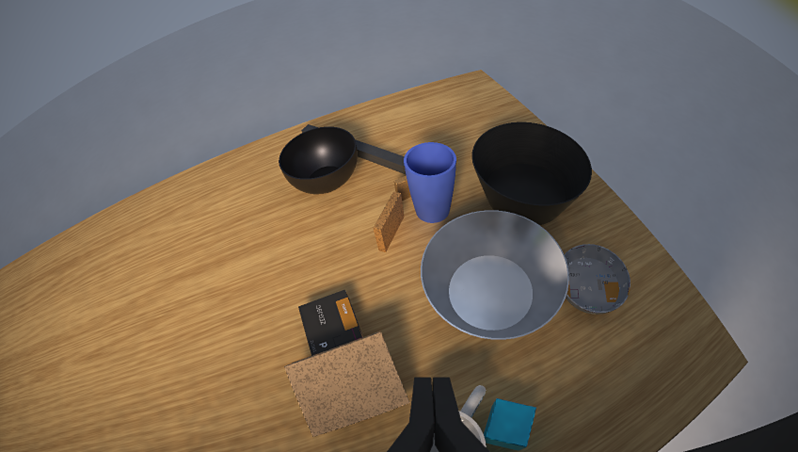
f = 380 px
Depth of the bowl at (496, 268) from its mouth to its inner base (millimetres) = 49
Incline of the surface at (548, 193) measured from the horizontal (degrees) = 0
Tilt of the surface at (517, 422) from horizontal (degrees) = 0
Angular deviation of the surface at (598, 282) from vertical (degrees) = 90
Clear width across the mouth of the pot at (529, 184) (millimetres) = 156
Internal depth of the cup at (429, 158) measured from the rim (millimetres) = 87
